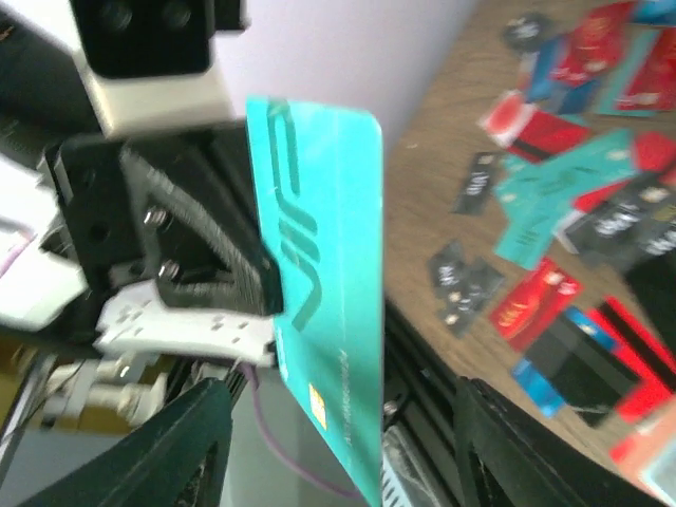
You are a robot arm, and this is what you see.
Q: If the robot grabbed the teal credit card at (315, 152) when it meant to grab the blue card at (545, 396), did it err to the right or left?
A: left
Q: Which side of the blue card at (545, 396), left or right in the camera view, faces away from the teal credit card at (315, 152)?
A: right
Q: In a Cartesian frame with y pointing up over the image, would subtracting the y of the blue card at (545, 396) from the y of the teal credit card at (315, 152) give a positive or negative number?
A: positive
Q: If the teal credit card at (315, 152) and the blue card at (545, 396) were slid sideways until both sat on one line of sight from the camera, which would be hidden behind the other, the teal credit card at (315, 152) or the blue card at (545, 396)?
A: the blue card
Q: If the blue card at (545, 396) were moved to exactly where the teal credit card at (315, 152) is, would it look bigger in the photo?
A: yes
